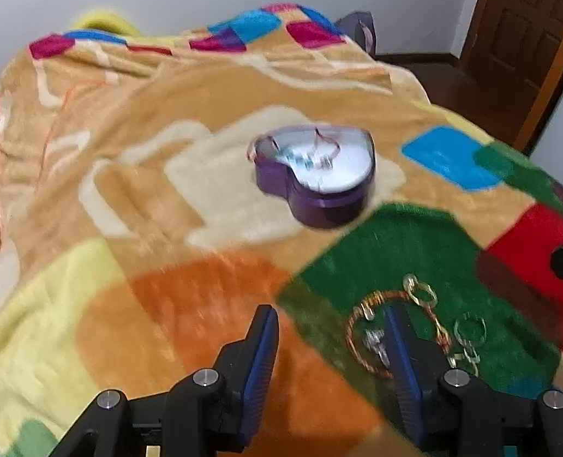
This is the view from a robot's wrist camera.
1. From where this photo was taken, how far away is the spot at pixel 549,80? Measure in metres. Number only.
0.785
2. Report the depth value at the spot at pixel 333,378. Measure in metres. Number only.
0.153
3. Range to the spot at pixel 423,360? Measure in metres. Number only.
0.082
4. What's nearer the camera in this picture, the spot at pixel 402,135 or the spot at pixel 417,194?
spot at pixel 417,194
5. I want to know how far the spot at pixel 262,299 is from the camera. Measure in metres. Number only.
0.194
6. Where along the depth axis is the spot at pixel 415,245, counting from the camera? Measure in metres. Number only.
0.224
7. How distant is the spot at pixel 549,80 from the spot at pixel 417,194? Measure in metres. Number only.
1.055
